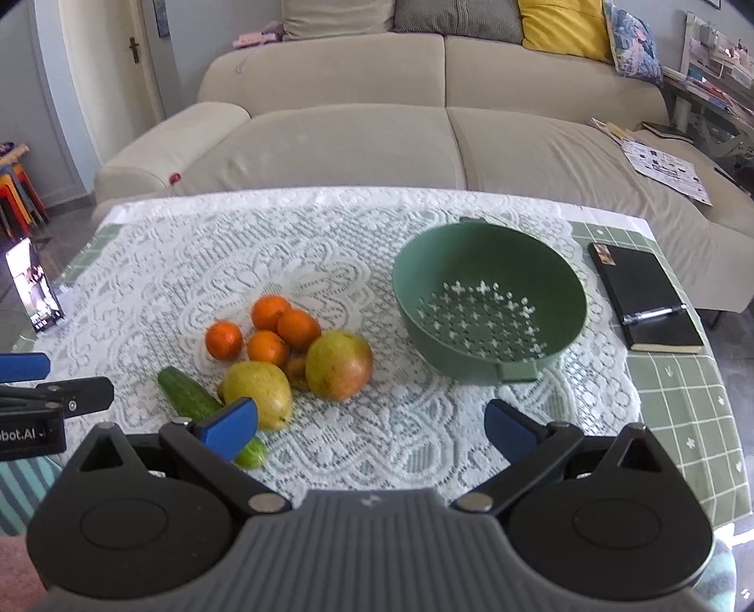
### If a plate must go to the left of both the cucumber and the mango in the image, which one must it go beside, the mango or the cucumber?
A: the mango
B: the cucumber
B: the cucumber

### Suppose a robot labels objects in order along a horizontal pass, and the empty green colander gets a later label than the mango. Did it start at the right or left?
A: right
B: left
B: left

### Taking horizontal pixel position as a number rising toward the right, does the cucumber score higher than the empty green colander?
A: yes
B: no
B: no

